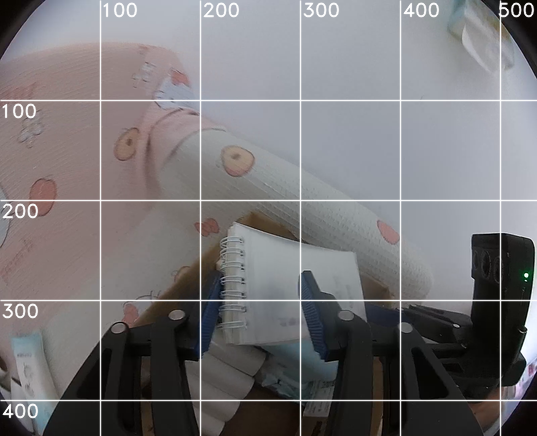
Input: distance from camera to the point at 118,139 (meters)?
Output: About 0.311 metres
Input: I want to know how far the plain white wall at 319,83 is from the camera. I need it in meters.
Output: About 0.326 metres
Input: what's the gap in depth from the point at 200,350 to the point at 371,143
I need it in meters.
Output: About 0.268 metres
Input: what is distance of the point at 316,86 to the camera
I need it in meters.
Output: About 0.331 metres
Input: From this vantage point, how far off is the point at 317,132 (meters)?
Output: About 0.365 metres
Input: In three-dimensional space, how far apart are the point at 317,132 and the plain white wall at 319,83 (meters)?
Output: About 0.103 metres
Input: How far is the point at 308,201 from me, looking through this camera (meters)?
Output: About 0.310 metres
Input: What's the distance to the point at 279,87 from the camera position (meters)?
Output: About 0.355 metres
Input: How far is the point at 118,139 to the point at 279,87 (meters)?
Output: About 0.349 metres
